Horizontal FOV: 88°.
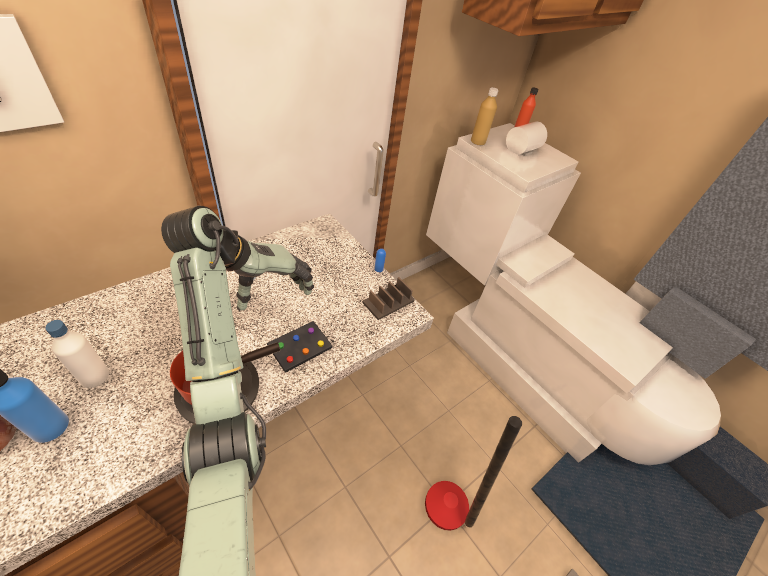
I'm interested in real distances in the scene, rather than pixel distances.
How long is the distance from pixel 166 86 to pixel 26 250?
23.89 inches

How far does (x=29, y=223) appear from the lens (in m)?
1.077

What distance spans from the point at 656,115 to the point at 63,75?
1.976 meters

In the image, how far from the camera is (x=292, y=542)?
1.493 metres

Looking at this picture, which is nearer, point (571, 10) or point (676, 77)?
point (571, 10)

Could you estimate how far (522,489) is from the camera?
1723mm

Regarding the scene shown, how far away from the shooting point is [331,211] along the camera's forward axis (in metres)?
1.671

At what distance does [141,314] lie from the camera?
107.0 cm

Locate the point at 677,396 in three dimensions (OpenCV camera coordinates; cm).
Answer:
(112.7, 41.7, 152.9)

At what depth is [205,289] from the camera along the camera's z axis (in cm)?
60.1

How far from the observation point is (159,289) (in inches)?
44.66

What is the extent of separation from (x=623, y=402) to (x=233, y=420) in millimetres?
1518

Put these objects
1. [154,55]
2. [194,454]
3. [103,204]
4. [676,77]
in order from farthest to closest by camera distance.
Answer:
1. [676,77]
2. [103,204]
3. [154,55]
4. [194,454]

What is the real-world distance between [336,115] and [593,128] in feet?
3.963

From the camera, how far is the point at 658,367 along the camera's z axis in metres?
1.604

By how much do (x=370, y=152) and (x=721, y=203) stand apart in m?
1.245

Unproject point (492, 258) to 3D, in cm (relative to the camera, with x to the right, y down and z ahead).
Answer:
(49.0, -13.3, 179.9)

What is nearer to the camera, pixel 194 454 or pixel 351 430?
pixel 194 454

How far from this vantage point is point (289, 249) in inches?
51.58

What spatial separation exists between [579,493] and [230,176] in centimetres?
188.5

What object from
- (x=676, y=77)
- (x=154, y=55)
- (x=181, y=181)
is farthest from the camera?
(x=676, y=77)

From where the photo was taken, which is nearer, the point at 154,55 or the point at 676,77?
the point at 154,55

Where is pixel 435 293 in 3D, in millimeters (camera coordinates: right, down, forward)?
(319, 34, 2461)
